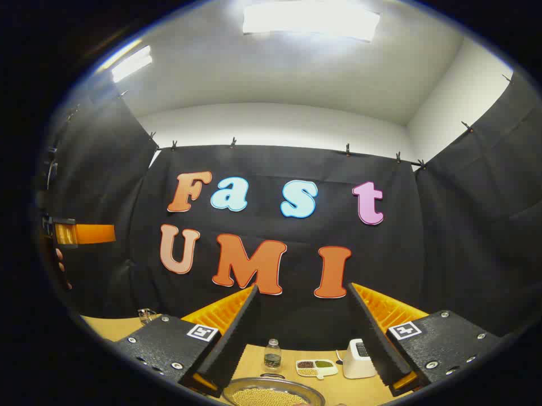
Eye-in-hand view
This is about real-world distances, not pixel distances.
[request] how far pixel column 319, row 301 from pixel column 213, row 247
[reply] Roughly 0.58 m
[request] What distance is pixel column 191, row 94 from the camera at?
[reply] Roughly 2.43 m
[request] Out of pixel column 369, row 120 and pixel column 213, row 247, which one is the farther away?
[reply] Pixel column 369, row 120
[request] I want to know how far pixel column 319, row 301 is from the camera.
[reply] Roughly 0.69 m
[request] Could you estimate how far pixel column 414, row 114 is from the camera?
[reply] Roughly 2.02 m
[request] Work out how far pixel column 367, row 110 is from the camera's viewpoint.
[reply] Roughly 2.44 m
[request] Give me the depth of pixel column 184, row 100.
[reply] Roughly 2.54 m
